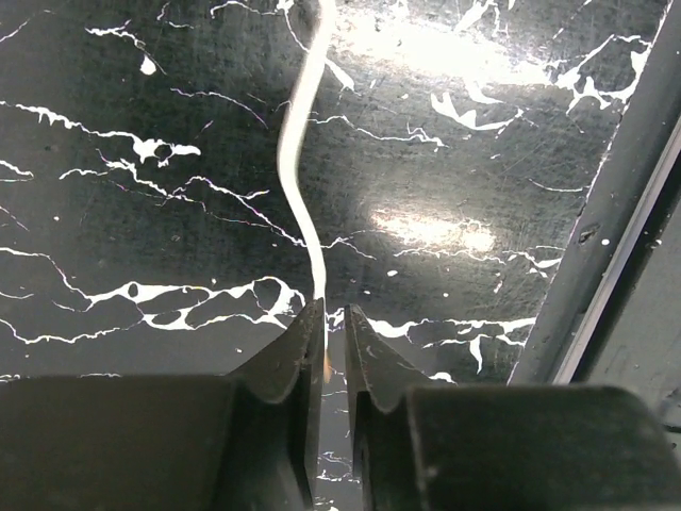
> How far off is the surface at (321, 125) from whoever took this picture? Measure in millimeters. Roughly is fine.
171 millimeters.
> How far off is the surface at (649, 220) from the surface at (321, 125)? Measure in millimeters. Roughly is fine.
165 millimeters.
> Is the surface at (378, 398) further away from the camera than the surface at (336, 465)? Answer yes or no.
No.
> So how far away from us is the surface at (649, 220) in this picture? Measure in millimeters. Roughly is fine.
200 millimeters.
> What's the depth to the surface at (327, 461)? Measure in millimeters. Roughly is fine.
242 millimeters.
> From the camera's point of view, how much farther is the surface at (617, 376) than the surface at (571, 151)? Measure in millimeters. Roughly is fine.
49 millimeters.
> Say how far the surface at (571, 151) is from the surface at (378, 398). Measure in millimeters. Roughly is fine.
166 millimeters.
